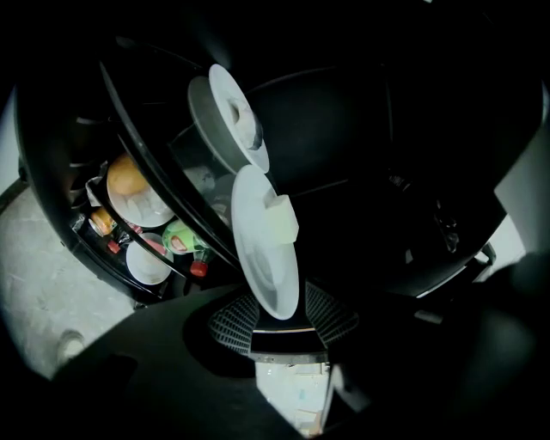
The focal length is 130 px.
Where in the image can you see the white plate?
(263, 248)

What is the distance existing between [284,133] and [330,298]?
0.29 metres

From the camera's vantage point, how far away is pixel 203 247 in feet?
0.62

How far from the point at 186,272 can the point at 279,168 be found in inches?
12.22

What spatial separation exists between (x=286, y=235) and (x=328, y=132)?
0.25 m

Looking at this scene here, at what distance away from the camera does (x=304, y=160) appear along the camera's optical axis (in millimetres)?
286

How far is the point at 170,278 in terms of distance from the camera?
0.31m

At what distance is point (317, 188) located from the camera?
1.121 ft

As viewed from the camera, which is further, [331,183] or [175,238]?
[331,183]

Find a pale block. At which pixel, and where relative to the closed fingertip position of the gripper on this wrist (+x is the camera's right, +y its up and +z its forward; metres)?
[281, 220], offset (-0.003, 0.051, 0.036)

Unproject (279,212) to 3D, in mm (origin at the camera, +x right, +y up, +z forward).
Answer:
(3, 7, 143)

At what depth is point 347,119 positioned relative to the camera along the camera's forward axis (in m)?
0.22

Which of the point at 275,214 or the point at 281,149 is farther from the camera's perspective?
the point at 281,149

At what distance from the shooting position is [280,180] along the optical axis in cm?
32.2

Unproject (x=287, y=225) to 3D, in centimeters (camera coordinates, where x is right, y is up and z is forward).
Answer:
(1.2, -0.8, 14.8)

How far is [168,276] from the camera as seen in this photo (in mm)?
318

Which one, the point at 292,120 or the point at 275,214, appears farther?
the point at 292,120

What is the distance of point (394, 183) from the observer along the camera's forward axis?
0.711 ft

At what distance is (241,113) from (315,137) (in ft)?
0.63
